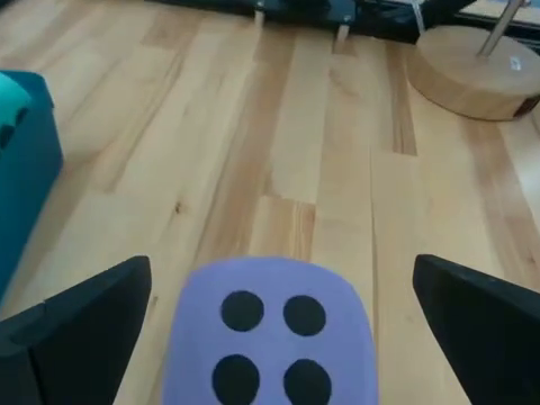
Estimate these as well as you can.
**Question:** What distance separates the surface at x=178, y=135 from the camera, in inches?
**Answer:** ~13 inches

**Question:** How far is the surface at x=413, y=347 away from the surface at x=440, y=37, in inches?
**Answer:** ~14 inches

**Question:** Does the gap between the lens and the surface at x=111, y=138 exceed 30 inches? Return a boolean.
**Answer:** false

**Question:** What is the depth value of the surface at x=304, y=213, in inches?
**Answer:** ~11 inches

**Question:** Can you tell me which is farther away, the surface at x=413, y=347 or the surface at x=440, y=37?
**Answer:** the surface at x=440, y=37

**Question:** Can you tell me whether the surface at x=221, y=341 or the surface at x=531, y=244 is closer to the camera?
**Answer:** the surface at x=221, y=341

